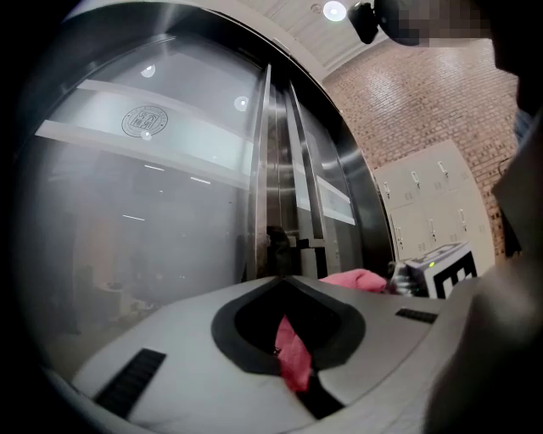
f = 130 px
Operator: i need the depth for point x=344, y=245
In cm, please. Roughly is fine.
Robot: 71cm
